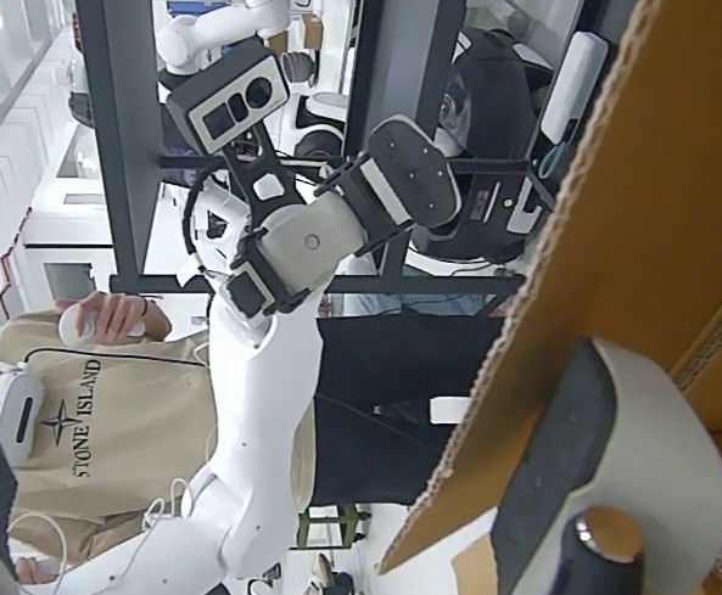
Prompt: How far does the camera sit from the surface at (423, 376)?
[A] 1060 millimetres
[B] 11125 millimetres
[C] 2320 millimetres
[D] 5081 millimetres
Response: [A]

Prompt: Any idea how far the surface at (611, 526) is from the surface at (78, 234)?
[A] 5409 millimetres
[B] 2849 millimetres
[C] 10270 millimetres
Response: [A]

Prompt: What is the distance between the surface at (362, 185) and the surface at (322, 452), measured point to point?
[A] 432 millimetres
[B] 741 millimetres
Response: [B]

Prompt: Which one is more in the foreground, the surface at (78, 234) or the surface at (322, 452)?
[A] the surface at (322, 452)
[B] the surface at (78, 234)
Response: [A]

Prompt: Give me the range from the camera to the surface at (611, 526).
[A] 121 millimetres
[B] 45 millimetres
[C] 74 millimetres
[D] 28 millimetres
Response: [C]

Prompt: How far off is the surface at (264, 546) from whoever took this picture?
[A] 174 millimetres
[B] 401 millimetres
[C] 264 millimetres
[D] 608 millimetres
Response: [D]

